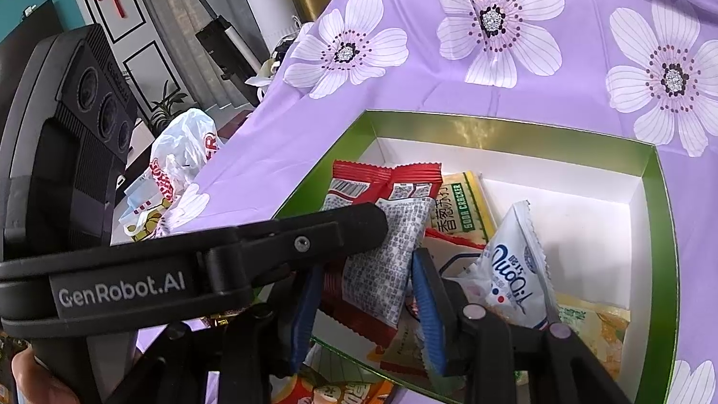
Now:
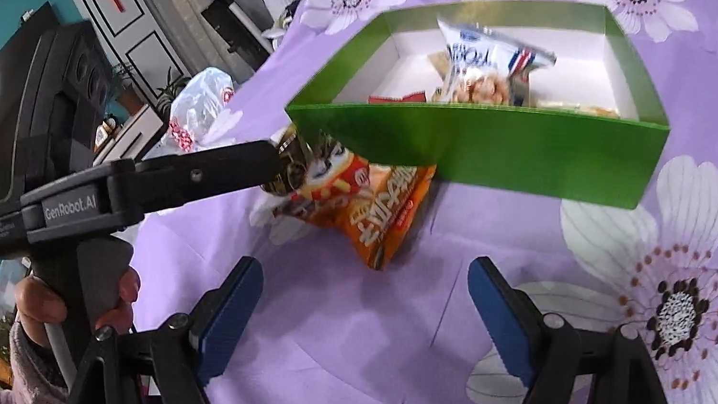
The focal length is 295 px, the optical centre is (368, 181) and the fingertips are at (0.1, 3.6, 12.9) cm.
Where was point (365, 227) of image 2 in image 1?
out of view
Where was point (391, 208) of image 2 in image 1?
out of view
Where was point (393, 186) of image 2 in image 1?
out of view
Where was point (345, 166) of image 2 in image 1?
[286, 393]
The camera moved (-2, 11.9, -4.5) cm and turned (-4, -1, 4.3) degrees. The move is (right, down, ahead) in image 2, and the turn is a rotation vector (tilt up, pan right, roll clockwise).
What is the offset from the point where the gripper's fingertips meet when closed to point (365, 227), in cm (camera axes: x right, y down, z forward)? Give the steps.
Same point in image 1: out of view, so can't triangulate
Depth ≈ 17.2 cm
Right of the camera = (x - centre x) * depth / focal length = (365 - 368) * 17.2 / 295 = -0.2 cm
Down from the camera = (y - centre y) * depth / focal length = (227 - 181) * 17.2 / 295 = 2.7 cm
From the fingertips = (right, down, depth) - fingertips = (-0.2, 2.7, 17.2) - (0.1, 3.6, 12.9) = (-0.3, -0.9, 4.3) cm
Between the fingers? no
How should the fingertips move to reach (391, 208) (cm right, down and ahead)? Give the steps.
Same point in image 1: out of view, so can't triangulate
Depth ≈ 17.5 cm
Right of the camera = (x - centre x) * depth / focal length = (391 - 368) * 17.5 / 295 = 1.4 cm
Down from the camera = (y - centre y) * depth / focal length = (208 - 181) * 17.5 / 295 = 1.6 cm
From the fingertips = (right, down, depth) - fingertips = (1.4, 1.6, 17.5) - (0.1, 3.6, 12.9) = (1.3, -2.0, 4.6) cm
Between the fingers? no
